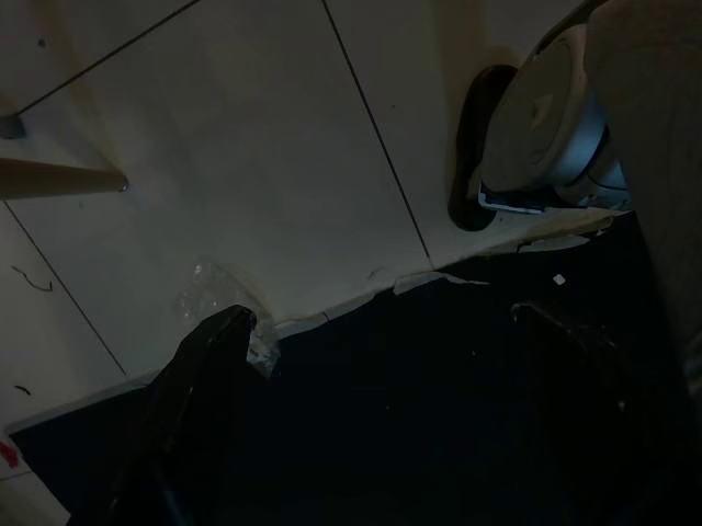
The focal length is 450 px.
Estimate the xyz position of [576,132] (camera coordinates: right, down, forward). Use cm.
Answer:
(10.2, -6.2, 20.7)

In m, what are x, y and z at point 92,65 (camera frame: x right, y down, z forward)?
(-0.348, -0.264, 0.584)

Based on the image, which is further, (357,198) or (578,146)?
(357,198)

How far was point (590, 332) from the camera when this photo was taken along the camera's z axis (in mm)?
86

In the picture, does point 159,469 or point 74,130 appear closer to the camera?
point 159,469

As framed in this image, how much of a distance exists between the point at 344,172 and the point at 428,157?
0.11 m

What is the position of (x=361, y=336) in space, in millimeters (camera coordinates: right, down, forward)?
(8, 110, 684)

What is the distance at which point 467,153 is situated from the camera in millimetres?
560

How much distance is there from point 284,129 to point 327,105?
0.06 m

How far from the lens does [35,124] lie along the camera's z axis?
2.042 ft

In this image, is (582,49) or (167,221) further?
(167,221)

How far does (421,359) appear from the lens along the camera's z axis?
682 mm

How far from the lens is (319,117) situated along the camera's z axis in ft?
1.87

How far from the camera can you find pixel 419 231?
2.024ft

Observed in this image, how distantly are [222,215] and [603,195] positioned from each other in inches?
20.48

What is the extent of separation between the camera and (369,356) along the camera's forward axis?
69.1 centimetres

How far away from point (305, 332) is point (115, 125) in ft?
1.30

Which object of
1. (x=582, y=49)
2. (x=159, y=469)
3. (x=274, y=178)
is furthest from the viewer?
(x=274, y=178)

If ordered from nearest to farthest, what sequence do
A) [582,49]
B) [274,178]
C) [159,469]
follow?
[159,469] → [582,49] → [274,178]

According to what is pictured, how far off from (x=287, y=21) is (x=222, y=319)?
21.10 inches

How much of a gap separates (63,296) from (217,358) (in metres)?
0.78

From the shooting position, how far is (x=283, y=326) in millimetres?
693

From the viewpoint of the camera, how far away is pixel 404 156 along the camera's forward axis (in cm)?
57.9
